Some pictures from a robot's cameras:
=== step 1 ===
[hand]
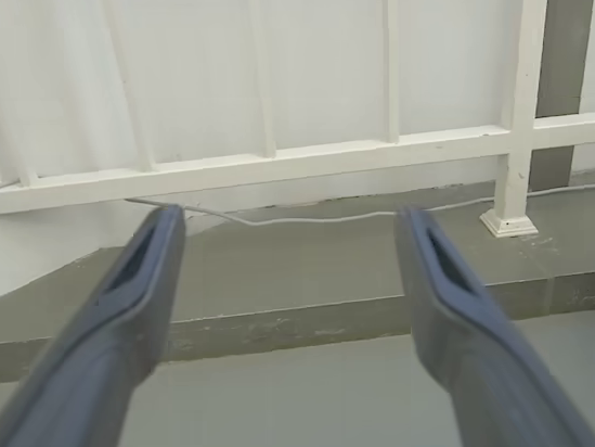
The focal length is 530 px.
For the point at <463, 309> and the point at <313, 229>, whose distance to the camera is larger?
the point at <313, 229>
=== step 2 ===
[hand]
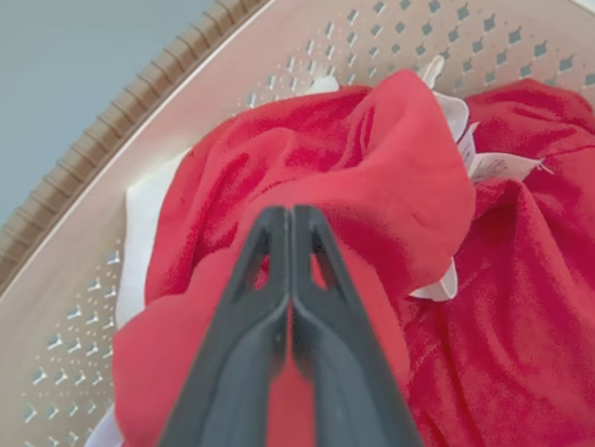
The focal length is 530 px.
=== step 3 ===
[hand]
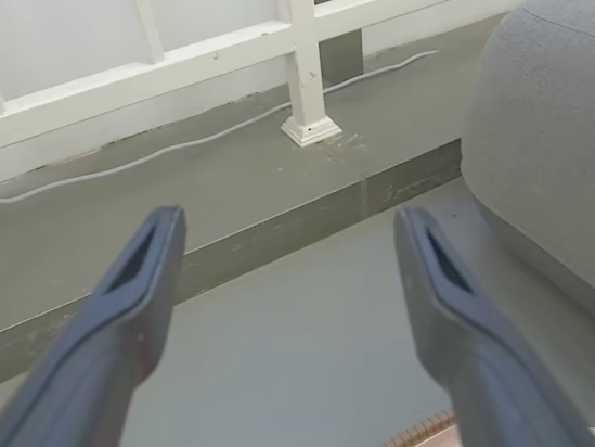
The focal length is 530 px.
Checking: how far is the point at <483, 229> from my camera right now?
approx. 732 mm
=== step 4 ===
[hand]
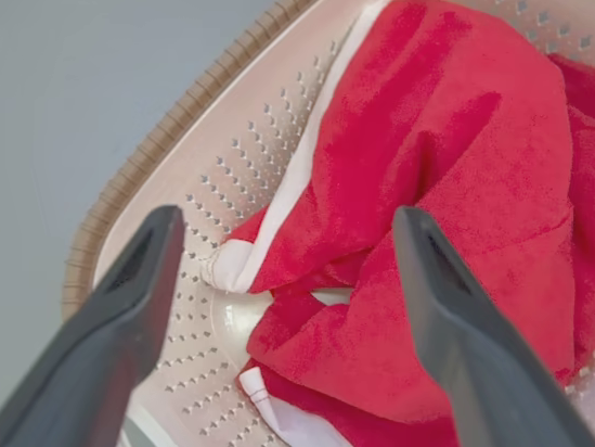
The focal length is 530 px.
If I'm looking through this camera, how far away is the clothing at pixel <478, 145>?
approx. 222 mm
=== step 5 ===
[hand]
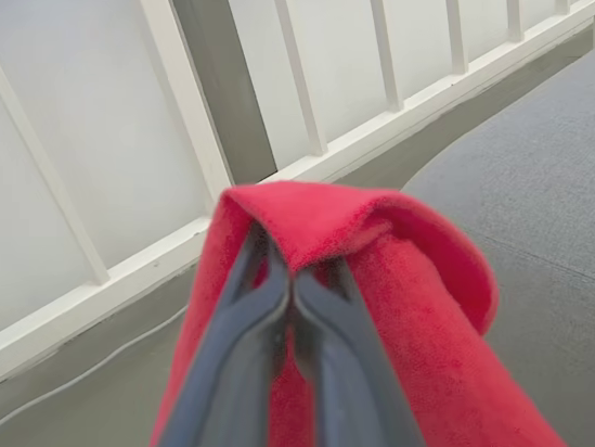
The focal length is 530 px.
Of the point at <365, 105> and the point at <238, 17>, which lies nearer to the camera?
the point at <238, 17>
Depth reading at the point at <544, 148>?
approx. 584 mm
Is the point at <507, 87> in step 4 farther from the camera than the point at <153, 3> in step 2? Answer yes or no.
no
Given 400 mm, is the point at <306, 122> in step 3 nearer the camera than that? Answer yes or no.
no
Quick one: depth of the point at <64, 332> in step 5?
approx. 699 mm
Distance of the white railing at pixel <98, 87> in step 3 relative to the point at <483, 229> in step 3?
approx. 532 mm
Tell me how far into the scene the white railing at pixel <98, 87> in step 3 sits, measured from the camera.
approx. 612 mm
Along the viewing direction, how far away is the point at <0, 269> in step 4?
approx. 379 mm
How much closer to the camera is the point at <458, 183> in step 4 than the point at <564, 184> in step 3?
265 mm
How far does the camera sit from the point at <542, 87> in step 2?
approx. 212 mm
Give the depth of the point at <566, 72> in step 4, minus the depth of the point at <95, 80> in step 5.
-609 mm
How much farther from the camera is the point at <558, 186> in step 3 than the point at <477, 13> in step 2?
282 mm
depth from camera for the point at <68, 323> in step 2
approx. 206 mm
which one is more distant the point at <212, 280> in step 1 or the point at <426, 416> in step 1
the point at <212, 280> in step 1
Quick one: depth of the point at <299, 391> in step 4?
approx. 309 mm
